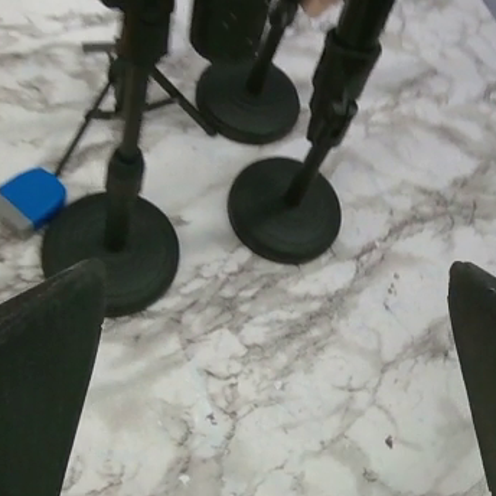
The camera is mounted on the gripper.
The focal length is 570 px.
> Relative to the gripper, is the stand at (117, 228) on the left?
yes
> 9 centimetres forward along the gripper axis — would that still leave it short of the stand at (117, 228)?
yes
